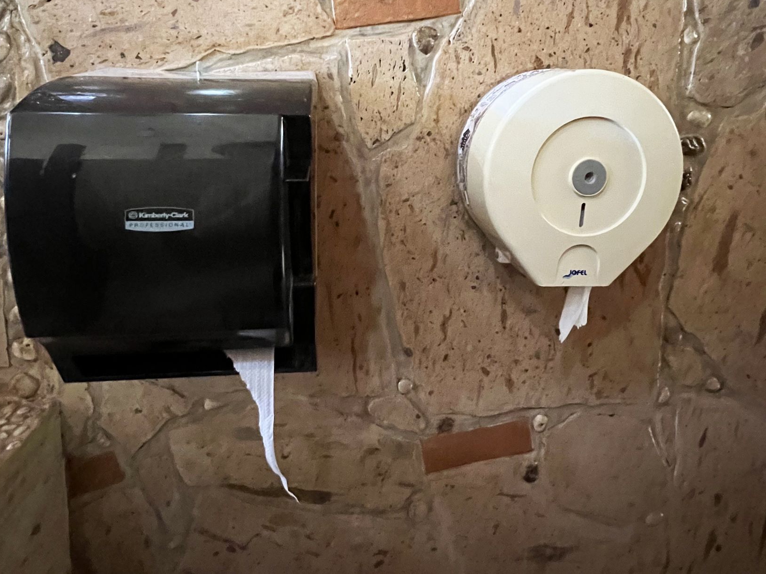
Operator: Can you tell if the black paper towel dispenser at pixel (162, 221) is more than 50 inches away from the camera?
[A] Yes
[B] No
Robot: B
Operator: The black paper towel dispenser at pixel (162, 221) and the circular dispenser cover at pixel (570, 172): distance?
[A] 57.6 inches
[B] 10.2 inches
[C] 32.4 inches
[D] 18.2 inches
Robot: D
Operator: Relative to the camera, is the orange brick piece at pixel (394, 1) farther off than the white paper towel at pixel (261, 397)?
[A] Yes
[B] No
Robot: A
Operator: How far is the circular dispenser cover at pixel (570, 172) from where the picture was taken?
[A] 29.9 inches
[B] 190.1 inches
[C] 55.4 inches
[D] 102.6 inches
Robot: A
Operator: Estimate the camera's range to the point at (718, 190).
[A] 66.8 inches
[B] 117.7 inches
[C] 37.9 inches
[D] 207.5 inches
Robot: C
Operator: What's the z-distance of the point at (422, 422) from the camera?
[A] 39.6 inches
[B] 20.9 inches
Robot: A
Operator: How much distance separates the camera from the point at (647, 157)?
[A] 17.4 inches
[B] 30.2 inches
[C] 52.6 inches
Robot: B
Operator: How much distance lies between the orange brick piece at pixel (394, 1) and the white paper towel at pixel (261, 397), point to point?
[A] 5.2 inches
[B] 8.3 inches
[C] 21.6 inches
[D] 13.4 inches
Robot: C
